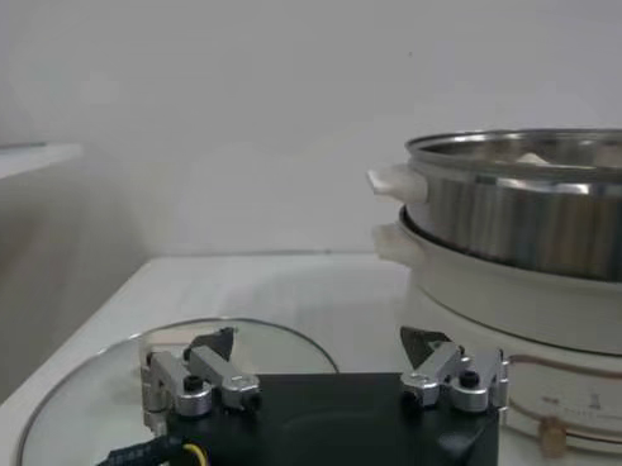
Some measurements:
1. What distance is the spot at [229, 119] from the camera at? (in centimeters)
68.0
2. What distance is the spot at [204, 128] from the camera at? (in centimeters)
68.5
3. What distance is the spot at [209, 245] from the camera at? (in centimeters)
75.3
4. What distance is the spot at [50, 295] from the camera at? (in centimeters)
79.2
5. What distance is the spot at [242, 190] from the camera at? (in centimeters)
71.9
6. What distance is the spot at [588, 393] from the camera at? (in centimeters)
29.6
